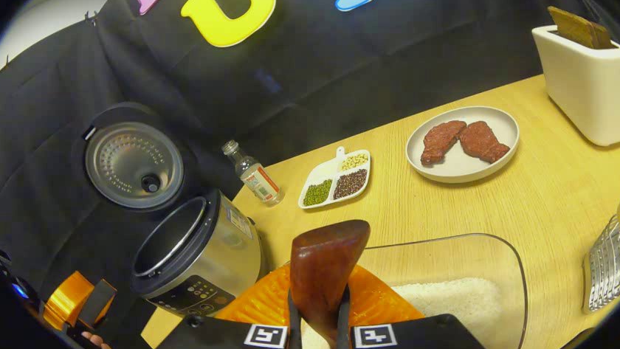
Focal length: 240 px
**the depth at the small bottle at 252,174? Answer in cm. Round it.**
Looks like 51 cm.

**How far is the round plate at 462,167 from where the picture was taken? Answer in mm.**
I'd estimate 305 mm.

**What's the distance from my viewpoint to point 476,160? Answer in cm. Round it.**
Around 29 cm.

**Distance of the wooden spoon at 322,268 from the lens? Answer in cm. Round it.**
Maybe 8 cm.

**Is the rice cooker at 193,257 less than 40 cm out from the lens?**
Yes

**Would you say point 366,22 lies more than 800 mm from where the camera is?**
No

